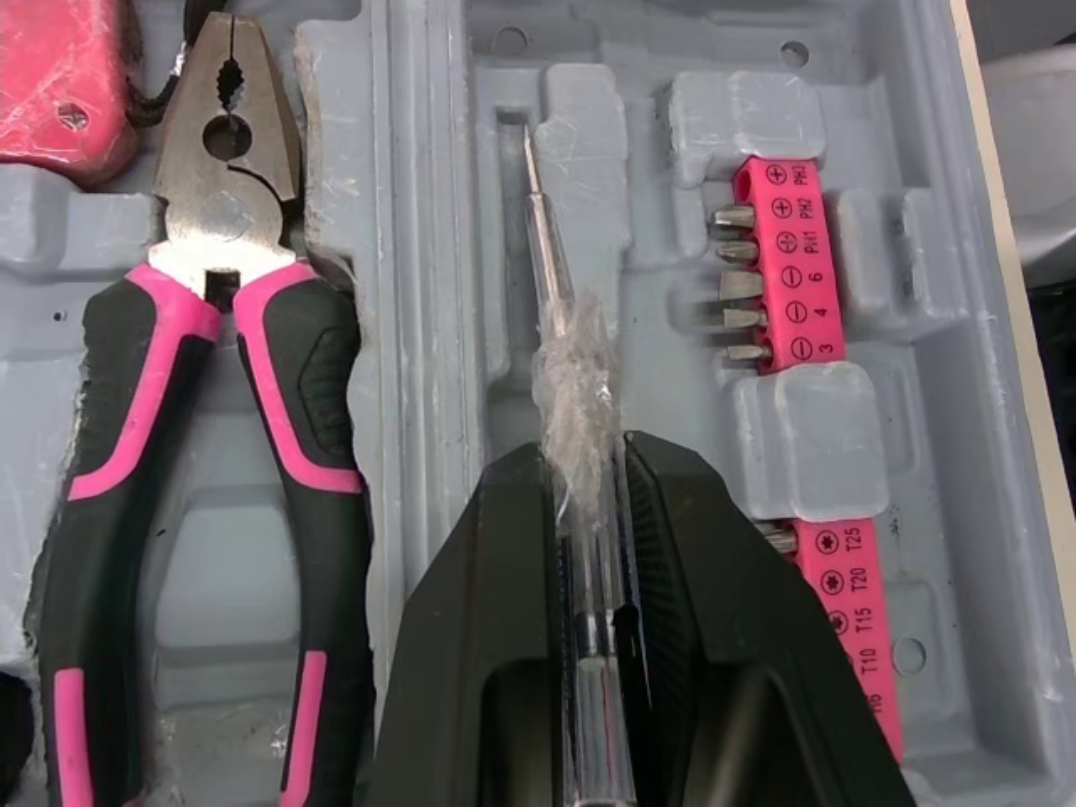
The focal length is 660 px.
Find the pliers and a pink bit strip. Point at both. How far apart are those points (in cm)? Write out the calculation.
Pliers: at (229, 152), depth ≈ 13.0 cm
Pink bit strip: at (185, 315), depth ≈ 11.8 cm
Gap in the image plane ≈ 3.4 cm
Depth gap = 13.0 - 11.8 = 1.2 cm
Distance = √(gap in the image plane² + depth gap²) = √(3.4² + 1.2²) = 3.6 cm
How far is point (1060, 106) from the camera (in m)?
0.245
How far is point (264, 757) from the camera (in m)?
0.120
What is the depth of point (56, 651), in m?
0.108
